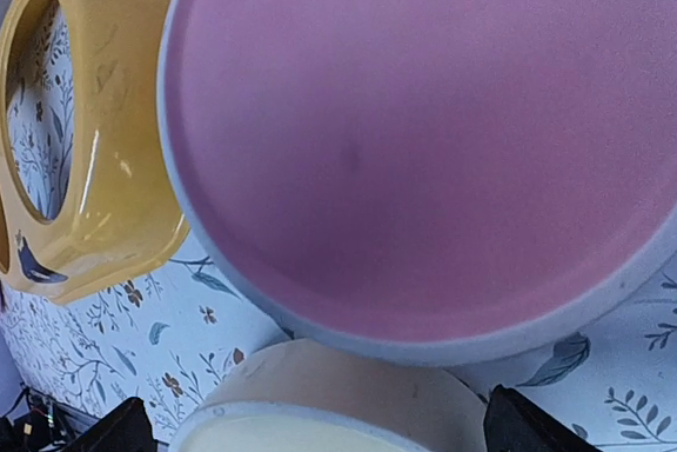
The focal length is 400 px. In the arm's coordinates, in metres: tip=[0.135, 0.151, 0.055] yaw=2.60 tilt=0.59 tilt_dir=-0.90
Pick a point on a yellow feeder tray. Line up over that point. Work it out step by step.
Yellow feeder tray: at (119, 225)
Spot straight below the gripper: (327, 415)
Gap right in the image ~ -0.116 m
Gap up in the image ~ 0.033 m
Image right, in the arm's axes = (cos(yaw), sin(yaw)) = (cos(2.60), sin(2.60)) = (-0.857, 0.516)
Image up, in the arm's axes = (-sin(yaw), cos(yaw)) = (-0.516, -0.857)
Move = gap right * image right + gap up * image up = -0.116 * (-0.857, 0.516) + 0.033 * (-0.516, -0.857) = (0.082, -0.088) m
Target = tip + move = (0.135, 0.151) + (0.082, -0.088) = (0.217, 0.063) m
Length of the move = sqrt(0.082**2 + (-0.088)**2) = 0.120 m
Already lined up (within 0.02 m)? 0.120 >= 0.02, so no
